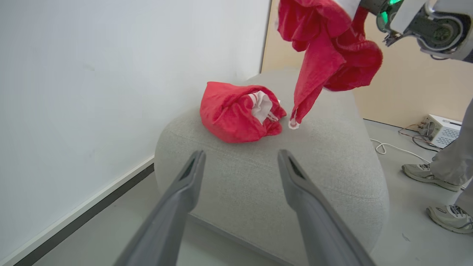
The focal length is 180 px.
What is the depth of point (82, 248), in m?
0.48
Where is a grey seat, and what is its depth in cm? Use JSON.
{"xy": [242, 209], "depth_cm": 39.8}
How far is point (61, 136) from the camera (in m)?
0.43
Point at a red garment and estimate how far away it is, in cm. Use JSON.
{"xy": [229, 120], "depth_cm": 36.9}
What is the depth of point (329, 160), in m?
0.37
